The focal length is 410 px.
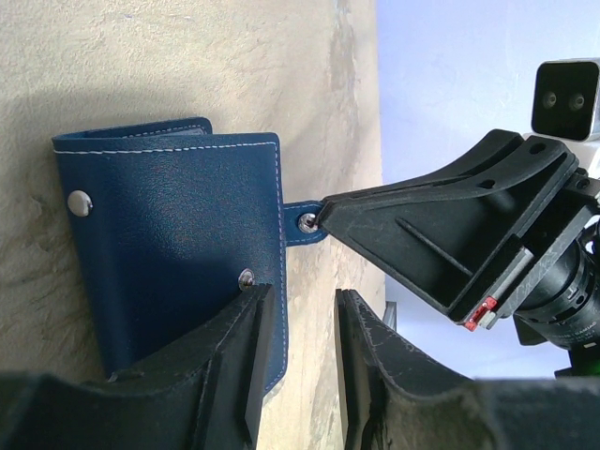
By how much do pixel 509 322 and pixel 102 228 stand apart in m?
0.67

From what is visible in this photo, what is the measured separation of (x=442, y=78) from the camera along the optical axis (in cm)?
48.8

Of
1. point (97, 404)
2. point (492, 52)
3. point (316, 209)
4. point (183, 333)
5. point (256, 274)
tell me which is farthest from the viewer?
point (492, 52)

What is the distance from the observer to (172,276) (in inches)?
4.67

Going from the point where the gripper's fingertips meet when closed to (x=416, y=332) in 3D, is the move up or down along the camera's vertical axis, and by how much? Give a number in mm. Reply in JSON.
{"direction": "down", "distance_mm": 170}

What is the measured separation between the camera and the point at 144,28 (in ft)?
0.44

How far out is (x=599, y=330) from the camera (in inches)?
9.23

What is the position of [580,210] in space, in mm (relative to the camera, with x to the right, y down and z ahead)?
(133, -7, 182)

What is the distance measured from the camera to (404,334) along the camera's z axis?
737mm

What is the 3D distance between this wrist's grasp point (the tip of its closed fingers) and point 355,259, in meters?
0.29

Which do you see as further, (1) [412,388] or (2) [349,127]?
(2) [349,127]

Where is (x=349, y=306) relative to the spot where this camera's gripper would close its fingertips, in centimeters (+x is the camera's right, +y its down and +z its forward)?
(1.3, -0.2, -3.2)

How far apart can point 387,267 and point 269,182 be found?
8.1cm

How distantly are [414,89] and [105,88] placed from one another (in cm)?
45.4

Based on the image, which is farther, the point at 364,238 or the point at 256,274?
the point at 364,238

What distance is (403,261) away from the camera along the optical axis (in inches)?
7.72

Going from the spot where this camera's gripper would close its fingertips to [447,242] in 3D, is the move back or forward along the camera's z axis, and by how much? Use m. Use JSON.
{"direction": "forward", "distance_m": 0.048}

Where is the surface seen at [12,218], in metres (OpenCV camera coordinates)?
(-0.069, -0.001, 0.101)

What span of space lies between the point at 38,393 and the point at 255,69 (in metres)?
0.19

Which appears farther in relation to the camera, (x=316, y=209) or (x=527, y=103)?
(x=527, y=103)

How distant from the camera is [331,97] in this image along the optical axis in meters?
0.32

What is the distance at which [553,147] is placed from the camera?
0.18 m

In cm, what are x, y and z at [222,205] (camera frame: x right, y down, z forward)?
(-2.4, -0.6, 12.8)

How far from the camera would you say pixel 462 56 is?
1.538 feet

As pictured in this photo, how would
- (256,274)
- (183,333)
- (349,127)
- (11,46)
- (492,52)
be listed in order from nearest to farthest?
(11,46), (183,333), (256,274), (349,127), (492,52)

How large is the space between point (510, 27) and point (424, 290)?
0.39 m

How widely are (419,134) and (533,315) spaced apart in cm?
35.3
